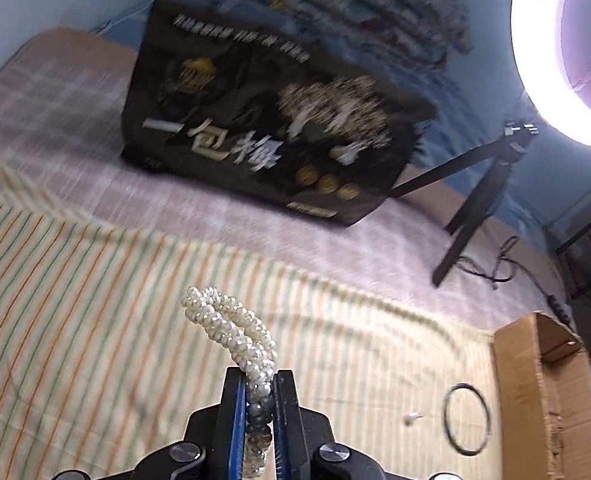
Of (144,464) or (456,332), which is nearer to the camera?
(144,464)

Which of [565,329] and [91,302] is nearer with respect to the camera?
[91,302]

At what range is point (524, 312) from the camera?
18.13 inches

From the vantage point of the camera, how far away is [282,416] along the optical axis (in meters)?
0.091

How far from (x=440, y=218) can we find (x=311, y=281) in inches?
10.83

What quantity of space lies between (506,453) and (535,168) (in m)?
1.889

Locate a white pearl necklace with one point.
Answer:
[228,322]

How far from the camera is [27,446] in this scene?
13.5cm

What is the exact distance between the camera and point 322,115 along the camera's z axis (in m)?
0.279

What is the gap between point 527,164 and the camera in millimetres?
1682

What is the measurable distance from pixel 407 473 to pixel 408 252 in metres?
0.231

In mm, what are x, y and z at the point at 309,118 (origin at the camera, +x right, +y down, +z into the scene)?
(12, -95, 281)

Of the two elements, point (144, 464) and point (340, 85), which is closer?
point (144, 464)

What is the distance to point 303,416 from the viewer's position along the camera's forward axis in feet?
0.302

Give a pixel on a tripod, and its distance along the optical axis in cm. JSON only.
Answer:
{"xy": [478, 213], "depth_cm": 36.2}

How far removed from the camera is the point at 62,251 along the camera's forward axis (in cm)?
21.3

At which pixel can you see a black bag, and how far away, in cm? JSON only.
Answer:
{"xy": [274, 141], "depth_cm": 29.2}

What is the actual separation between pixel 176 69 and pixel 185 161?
0.079 meters

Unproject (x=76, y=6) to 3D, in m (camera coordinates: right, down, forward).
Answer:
(-0.293, -0.347, 0.382)

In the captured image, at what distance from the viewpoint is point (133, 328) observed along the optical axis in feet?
0.680

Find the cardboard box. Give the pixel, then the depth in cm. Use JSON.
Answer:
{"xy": [550, 388], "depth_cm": 38.0}
